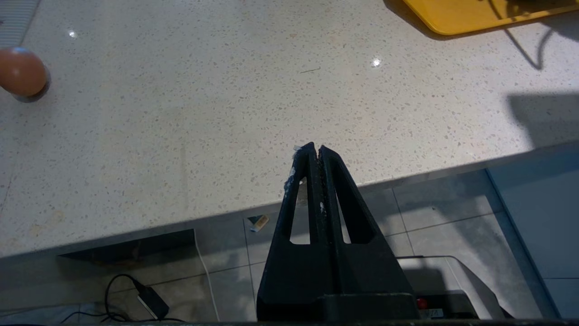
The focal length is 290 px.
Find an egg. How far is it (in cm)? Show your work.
Location: (22, 71)
Endpoints: (24, 48), (24, 97)
Size in pixels = 97 − 48 = 49 px
True size ≈ 5.3 cm
Distance from the camera = focal length × true size ÷ size in pixels = 290 × 5.3 ÷ 49 = 31.4 cm
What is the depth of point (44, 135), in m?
0.320
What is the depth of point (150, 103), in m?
0.334
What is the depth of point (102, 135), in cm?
31.9
